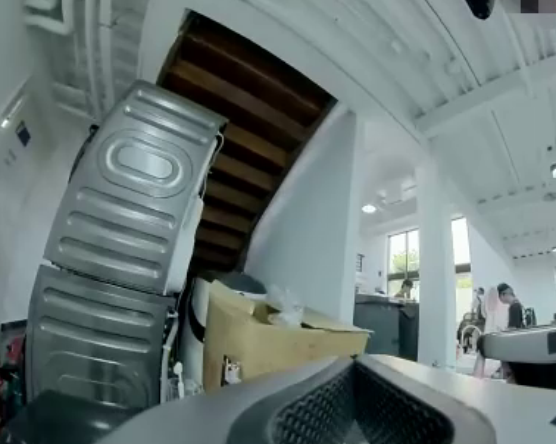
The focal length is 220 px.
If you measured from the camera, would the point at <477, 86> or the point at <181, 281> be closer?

The point at <181, 281>

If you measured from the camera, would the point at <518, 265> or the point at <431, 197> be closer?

The point at <431, 197>

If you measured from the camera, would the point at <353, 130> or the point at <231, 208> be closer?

The point at <353, 130>

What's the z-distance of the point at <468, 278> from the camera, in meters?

About 3.93 m

